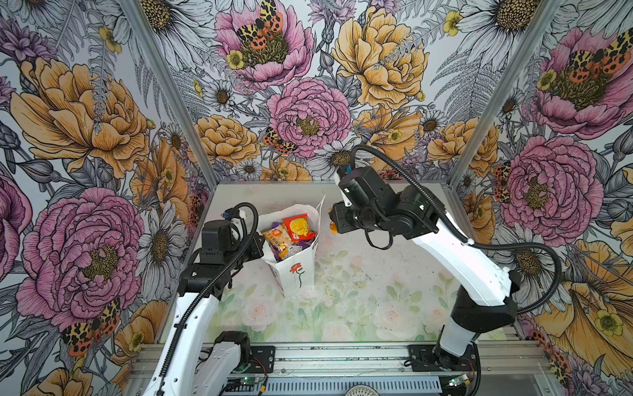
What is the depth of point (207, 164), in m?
1.143
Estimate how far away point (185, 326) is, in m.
0.437
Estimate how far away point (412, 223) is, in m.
0.395
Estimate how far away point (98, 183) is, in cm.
61.9
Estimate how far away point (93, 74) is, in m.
0.607
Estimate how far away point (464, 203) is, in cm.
119.7
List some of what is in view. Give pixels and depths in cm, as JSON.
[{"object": "aluminium front rail", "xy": [265, 367], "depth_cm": 73.3}]
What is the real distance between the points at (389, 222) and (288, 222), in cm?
43.7
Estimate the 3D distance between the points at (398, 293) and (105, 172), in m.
0.942
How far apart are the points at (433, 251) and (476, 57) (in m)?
0.788
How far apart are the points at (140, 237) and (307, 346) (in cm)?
61.4
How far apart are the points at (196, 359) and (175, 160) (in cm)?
75.2
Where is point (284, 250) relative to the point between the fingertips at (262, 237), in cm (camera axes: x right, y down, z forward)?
6.3, 4.1, 1.4
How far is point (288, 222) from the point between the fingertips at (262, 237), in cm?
9.2
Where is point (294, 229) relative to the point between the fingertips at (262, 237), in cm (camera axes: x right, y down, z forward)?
9.1, -2.2, 3.3
